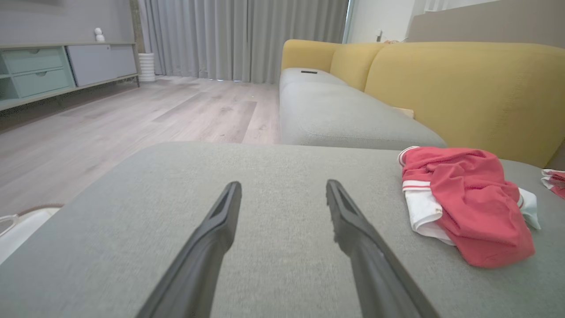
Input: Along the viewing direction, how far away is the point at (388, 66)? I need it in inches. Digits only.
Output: 52.9
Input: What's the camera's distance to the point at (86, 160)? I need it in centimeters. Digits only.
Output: 108.0
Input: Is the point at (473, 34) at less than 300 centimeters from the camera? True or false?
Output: True.
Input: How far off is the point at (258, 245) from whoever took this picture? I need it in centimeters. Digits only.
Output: 24.2
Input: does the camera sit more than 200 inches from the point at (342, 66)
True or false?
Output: False.
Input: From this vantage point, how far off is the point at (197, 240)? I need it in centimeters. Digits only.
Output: 7.3
